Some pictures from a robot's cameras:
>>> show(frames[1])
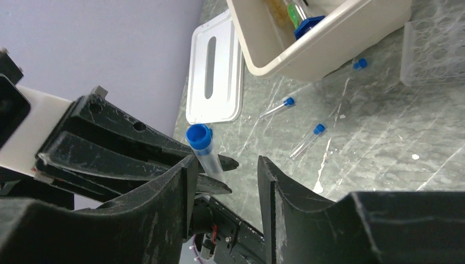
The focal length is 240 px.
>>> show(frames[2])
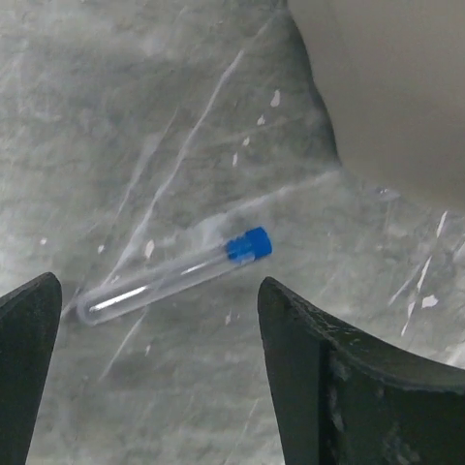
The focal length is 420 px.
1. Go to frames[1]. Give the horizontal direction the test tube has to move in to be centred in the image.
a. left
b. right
a. left
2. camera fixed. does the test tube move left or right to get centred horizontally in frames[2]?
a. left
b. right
b. right
